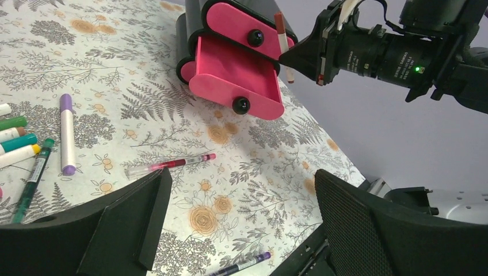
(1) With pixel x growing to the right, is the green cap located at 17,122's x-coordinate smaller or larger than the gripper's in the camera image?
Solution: smaller
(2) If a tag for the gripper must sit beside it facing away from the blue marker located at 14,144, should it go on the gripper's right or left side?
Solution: right
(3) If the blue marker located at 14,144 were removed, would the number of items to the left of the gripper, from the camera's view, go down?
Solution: yes
